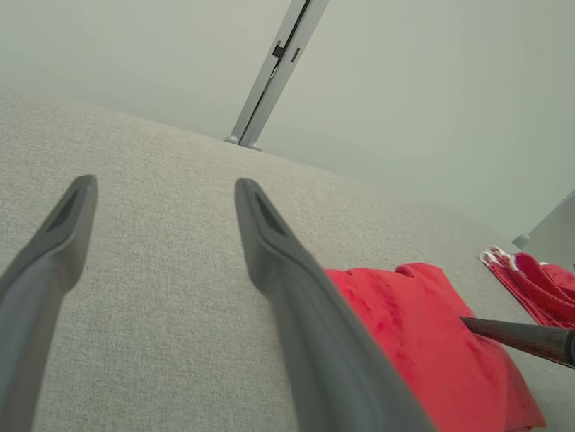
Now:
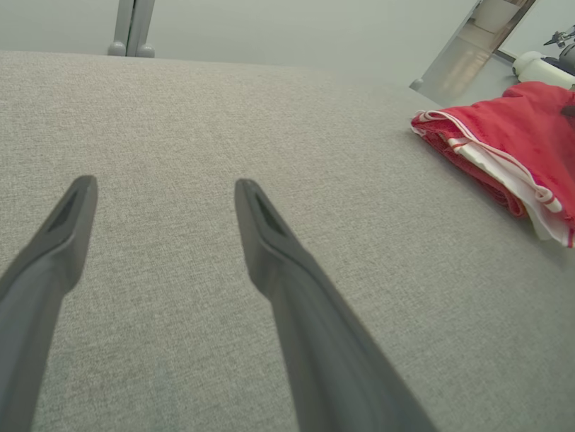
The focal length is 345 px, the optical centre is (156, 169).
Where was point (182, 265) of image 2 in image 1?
hidden
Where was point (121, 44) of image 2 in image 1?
[235, 138]
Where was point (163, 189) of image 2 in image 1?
hidden
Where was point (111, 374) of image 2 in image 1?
[218, 304]
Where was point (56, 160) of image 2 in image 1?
[199, 193]
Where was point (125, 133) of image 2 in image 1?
hidden
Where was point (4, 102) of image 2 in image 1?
[170, 154]
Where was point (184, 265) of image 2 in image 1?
hidden
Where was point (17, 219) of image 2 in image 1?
[176, 216]
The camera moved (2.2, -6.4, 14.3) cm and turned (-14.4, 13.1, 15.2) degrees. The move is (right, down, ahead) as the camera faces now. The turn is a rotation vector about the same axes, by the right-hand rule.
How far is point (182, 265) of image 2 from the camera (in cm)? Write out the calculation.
In image 1: hidden, so can't triangulate
Depth ≈ 19.9 cm
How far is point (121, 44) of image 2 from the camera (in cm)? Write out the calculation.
In image 1: (235, 138)
Lens distortion: small
Without the rotation = (235, 138) rotated by (14.4, -13.1, -15.2) degrees = (135, 39)
Disparity in x = 135 - 121 = 14 px
Pixels from centre = 135 - 156 = -21 px
Depth = (focal length * move right - pixels from centre * move ahead) / disparity = (345 * 2.2 - (-21) * 14.3) / 14 = (759 - (-300.3)) / 14 = 1059.3 / 14 = 75.7 cm
